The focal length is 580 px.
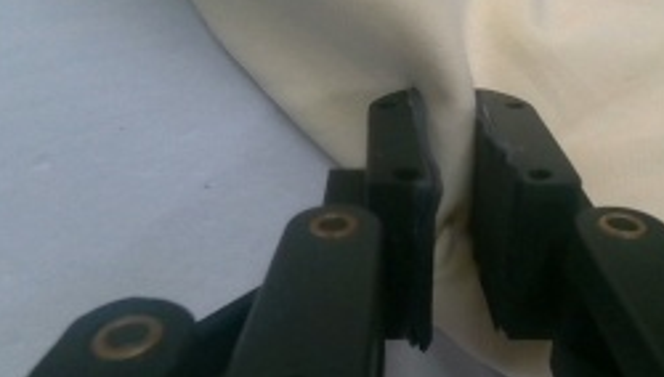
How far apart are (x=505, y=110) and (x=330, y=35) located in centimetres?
3.0

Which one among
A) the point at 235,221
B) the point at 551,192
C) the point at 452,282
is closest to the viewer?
the point at 551,192

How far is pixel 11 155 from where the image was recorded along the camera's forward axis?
10.5cm

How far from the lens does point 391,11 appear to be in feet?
0.275

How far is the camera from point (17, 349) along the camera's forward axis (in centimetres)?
9.6

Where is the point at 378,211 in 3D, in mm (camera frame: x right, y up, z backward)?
(6, -3, -70)

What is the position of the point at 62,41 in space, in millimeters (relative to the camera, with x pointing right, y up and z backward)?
(-49, 27, -114)

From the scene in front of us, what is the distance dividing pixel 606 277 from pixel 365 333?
25 mm

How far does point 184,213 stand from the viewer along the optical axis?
0.106 metres

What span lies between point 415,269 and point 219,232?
4.6cm

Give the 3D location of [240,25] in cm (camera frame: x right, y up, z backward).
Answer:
(-1.5, 2.8, -10.3)

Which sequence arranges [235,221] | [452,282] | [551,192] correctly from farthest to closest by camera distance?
[235,221] → [452,282] → [551,192]

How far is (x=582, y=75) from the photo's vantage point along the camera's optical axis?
9.9cm

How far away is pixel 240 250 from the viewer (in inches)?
4.14

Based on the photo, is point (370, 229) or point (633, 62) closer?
point (370, 229)

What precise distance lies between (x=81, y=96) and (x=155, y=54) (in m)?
0.015

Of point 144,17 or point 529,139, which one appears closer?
point 529,139

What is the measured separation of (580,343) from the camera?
0.062 m

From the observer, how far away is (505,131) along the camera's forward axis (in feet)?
0.253

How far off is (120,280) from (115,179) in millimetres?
18

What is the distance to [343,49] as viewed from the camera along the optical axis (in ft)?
0.298

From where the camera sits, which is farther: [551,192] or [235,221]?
[235,221]

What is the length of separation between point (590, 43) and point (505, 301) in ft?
0.185
